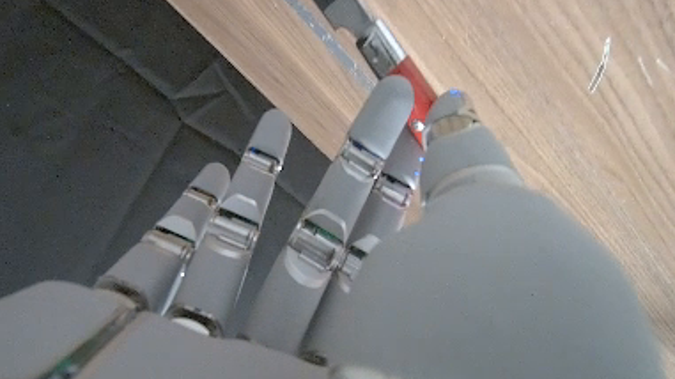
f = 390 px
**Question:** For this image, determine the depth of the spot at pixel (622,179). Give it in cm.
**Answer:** Around 29.5 centimetres

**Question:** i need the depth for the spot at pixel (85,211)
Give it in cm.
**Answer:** Around 53.8 centimetres

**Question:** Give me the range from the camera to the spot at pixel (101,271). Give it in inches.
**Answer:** Around 21.5 inches

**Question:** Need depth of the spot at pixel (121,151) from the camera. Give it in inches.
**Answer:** Around 21.9 inches

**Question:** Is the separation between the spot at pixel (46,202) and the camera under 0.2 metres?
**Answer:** No

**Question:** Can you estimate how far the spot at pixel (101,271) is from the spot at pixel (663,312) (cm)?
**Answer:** Around 68.3 centimetres

